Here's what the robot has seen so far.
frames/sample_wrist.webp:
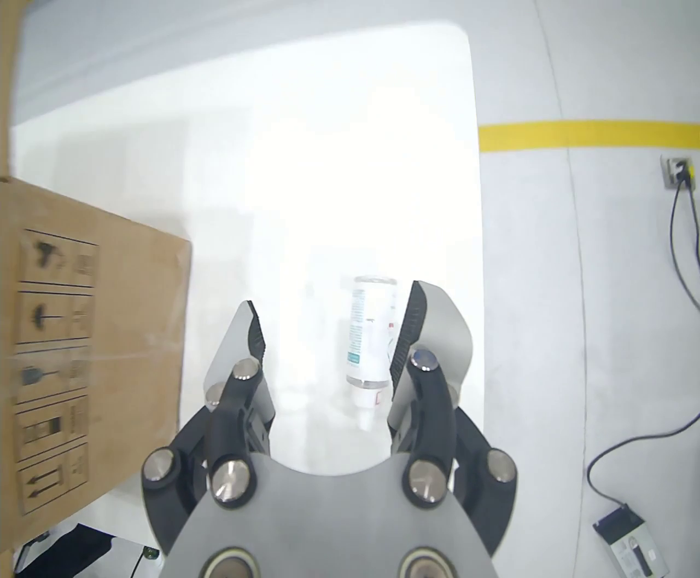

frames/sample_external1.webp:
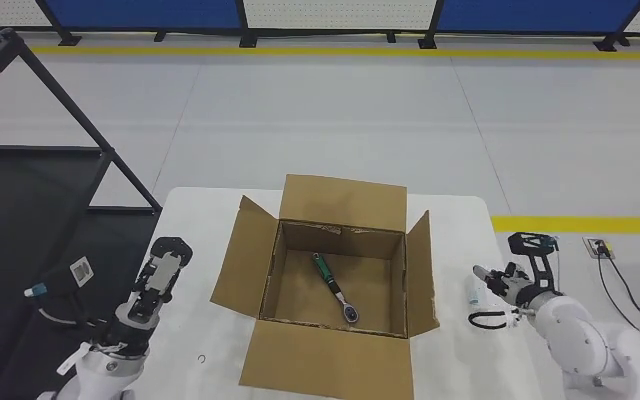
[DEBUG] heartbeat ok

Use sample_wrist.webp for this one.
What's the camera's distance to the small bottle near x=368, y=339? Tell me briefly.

The camera is separated from the small bottle near x=368, y=339 by 0.219 metres.

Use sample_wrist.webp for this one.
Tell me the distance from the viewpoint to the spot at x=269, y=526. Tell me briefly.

Measured from the camera, the spot at x=269, y=526 is 0.051 metres away.

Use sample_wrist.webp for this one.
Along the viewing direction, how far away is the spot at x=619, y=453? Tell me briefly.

The spot at x=619, y=453 appears at a camera distance of 0.745 metres.

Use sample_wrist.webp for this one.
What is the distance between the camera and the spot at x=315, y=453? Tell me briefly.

The estimated depth of the spot at x=315, y=453 from the camera is 0.262 metres.

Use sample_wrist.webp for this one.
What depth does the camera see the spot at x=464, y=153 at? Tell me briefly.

The camera sees the spot at x=464, y=153 at a depth of 0.248 metres.

